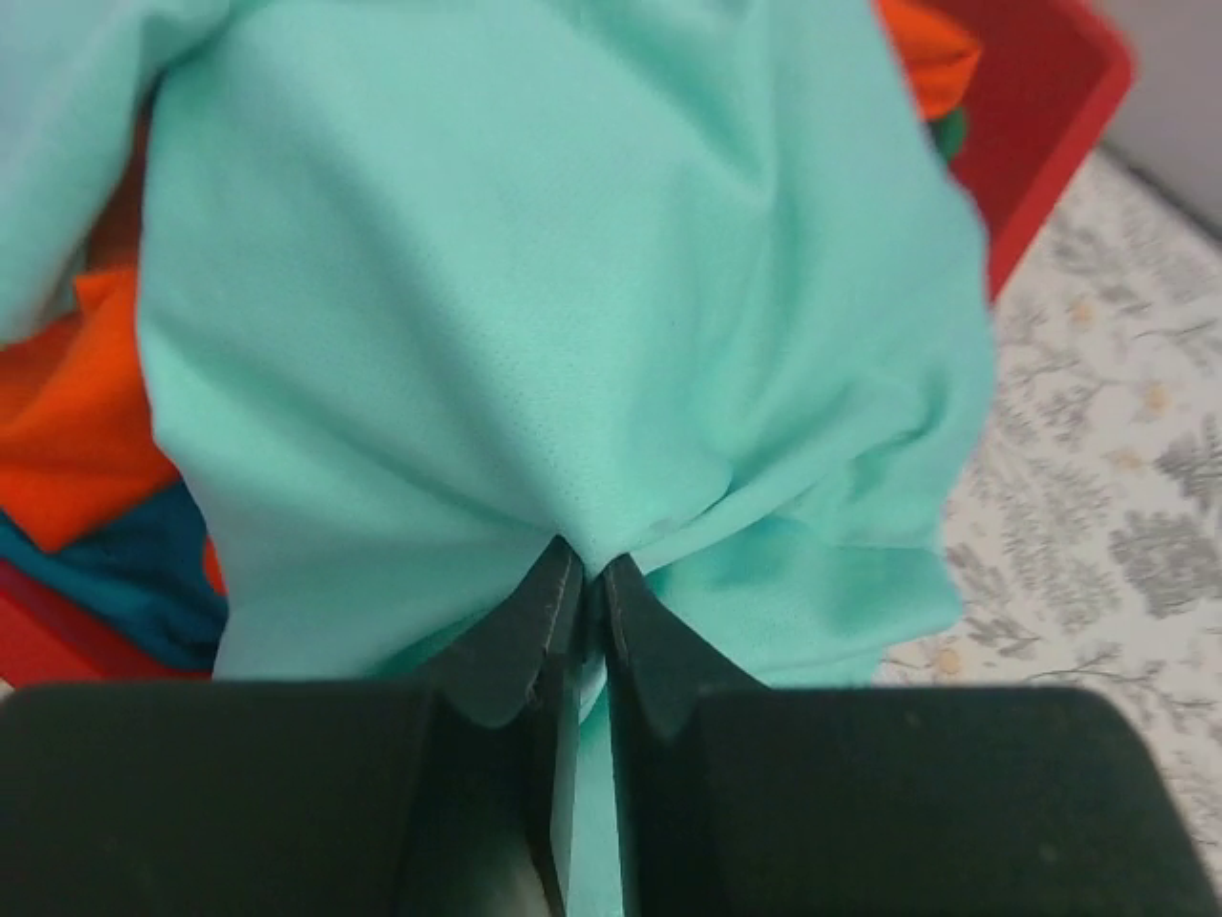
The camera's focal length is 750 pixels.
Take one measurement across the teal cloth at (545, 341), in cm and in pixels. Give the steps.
Physical size ≈ 21.8 cm
Edge pixels: (142, 341), (988, 341)
Apparent size = 988 - 142 = 846 px
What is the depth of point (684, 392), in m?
0.18
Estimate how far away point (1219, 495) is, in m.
0.38
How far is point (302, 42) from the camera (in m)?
0.16
